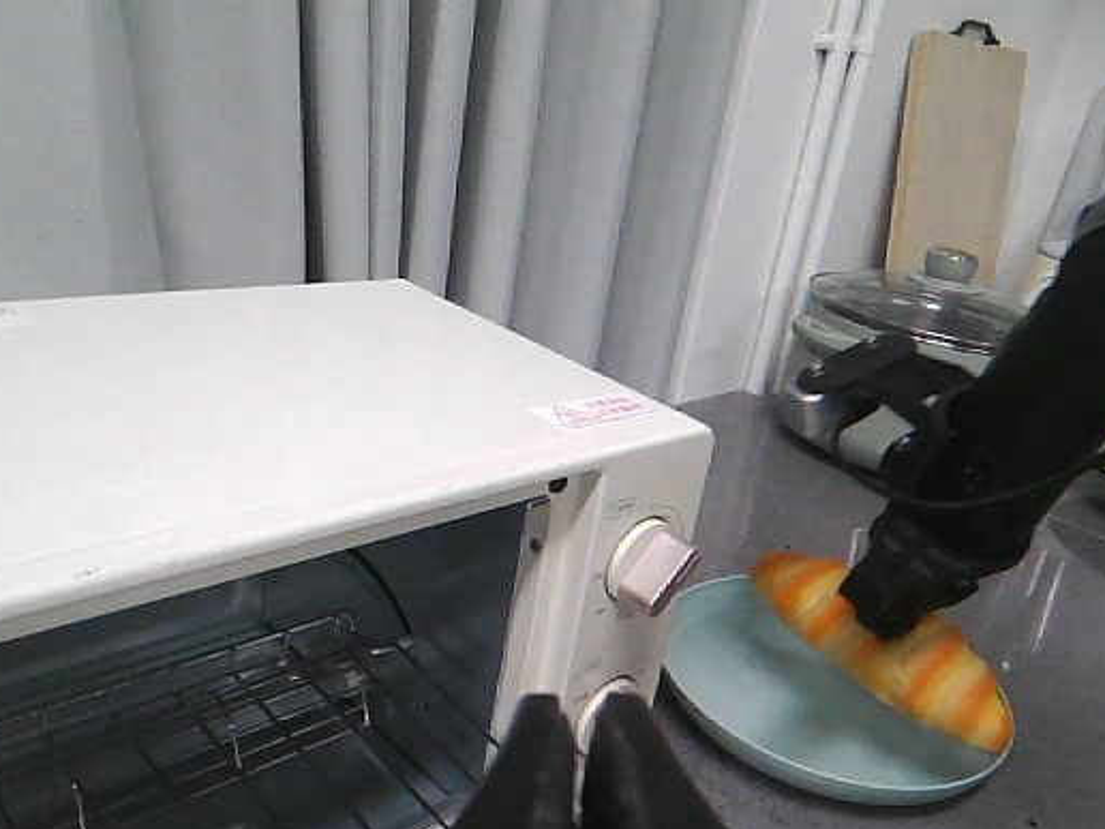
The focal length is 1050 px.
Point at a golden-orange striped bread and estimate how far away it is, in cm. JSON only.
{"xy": [924, 673], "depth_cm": 51.9}
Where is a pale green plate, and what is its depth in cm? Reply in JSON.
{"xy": [778, 705], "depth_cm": 57.6}
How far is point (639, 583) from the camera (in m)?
0.391
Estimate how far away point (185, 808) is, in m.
0.414
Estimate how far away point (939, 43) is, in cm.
108.2
